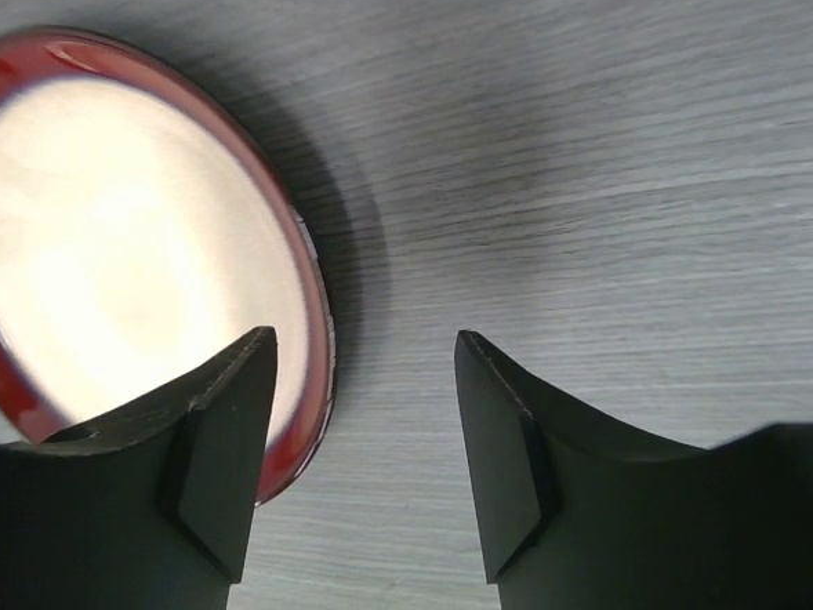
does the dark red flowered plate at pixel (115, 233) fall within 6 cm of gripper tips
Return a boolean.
false

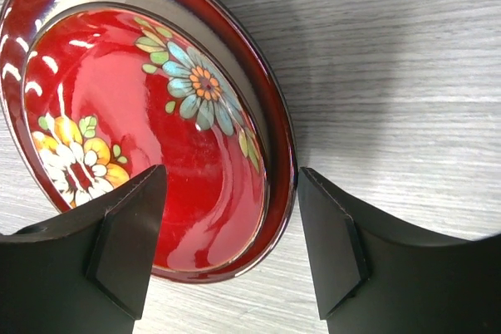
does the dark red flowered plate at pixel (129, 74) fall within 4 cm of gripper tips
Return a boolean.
false

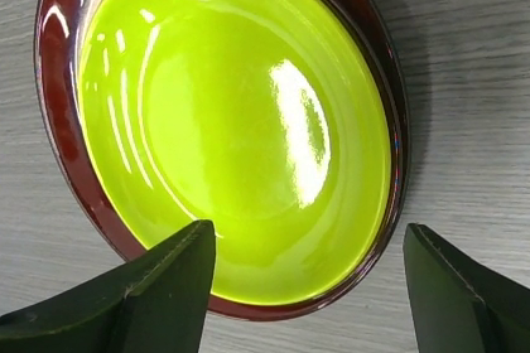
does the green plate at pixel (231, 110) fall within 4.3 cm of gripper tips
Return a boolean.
false

